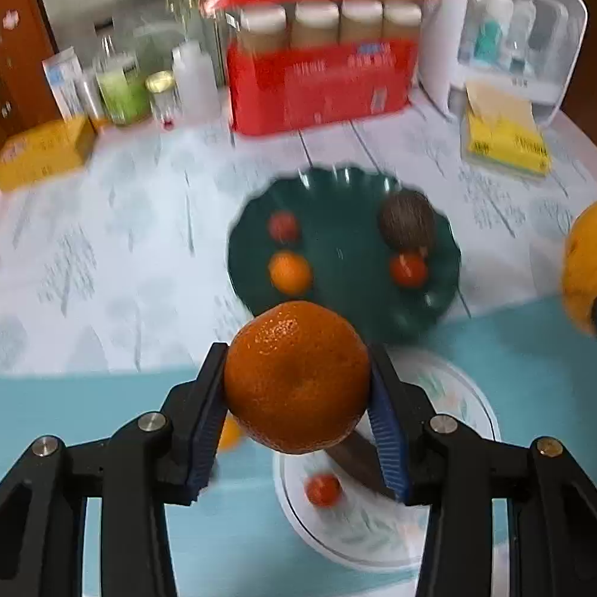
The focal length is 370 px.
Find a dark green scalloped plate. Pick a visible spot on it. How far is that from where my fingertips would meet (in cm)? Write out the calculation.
Where the fingertips would meet: at (291, 357), depth ≈ 13.1 cm
Dark green scalloped plate: at (342, 215), depth ≈ 41.7 cm
Ahead = object depth − fingertip depth = 41.7 − 13.1 = 28.6 cm
Right of the fingertips ≈ 5.8 cm
Down from the fingertips ≈ -8.7 cm
Distance = √(ahead² + right² + down²) = √(28.6² + 5.8² + (-8.7)²) = 30.5 cm
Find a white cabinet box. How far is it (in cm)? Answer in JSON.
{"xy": [504, 36], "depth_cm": 46.0}
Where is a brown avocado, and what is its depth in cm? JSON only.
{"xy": [406, 219], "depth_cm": 35.0}
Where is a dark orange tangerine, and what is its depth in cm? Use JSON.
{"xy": [297, 377], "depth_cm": 9.2}
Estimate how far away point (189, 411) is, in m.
0.08
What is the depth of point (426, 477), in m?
0.06
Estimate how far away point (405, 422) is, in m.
0.08
